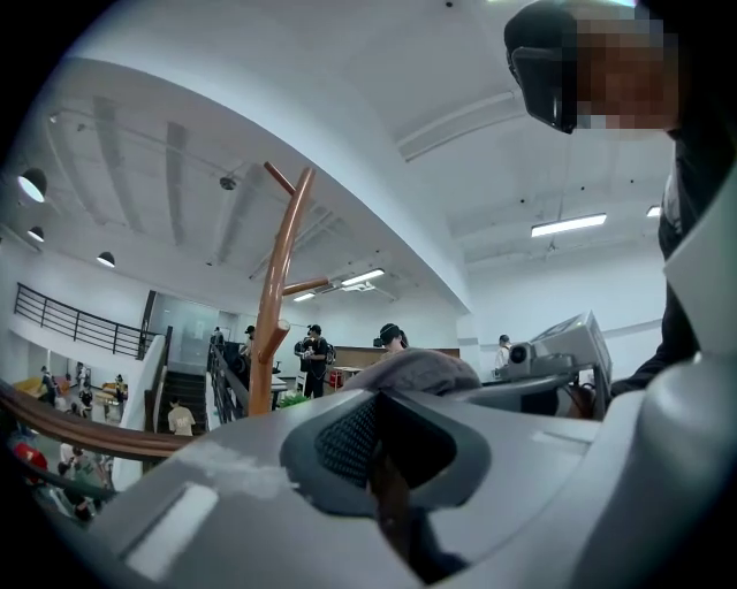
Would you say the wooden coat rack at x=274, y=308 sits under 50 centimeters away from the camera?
Yes

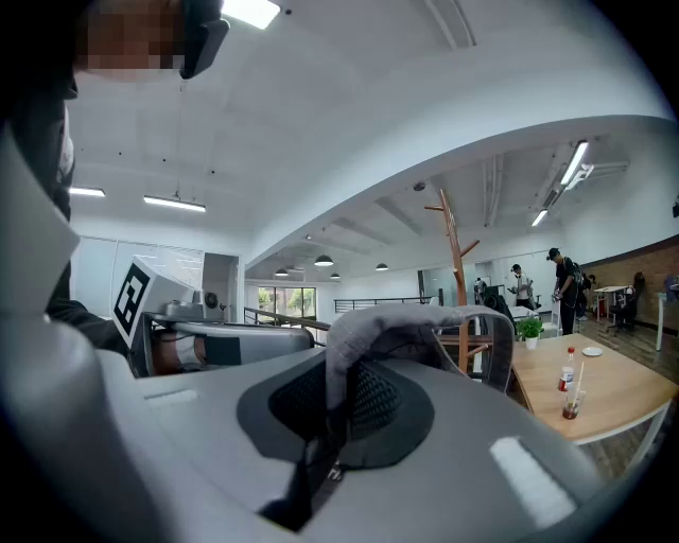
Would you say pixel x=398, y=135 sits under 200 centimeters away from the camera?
Yes

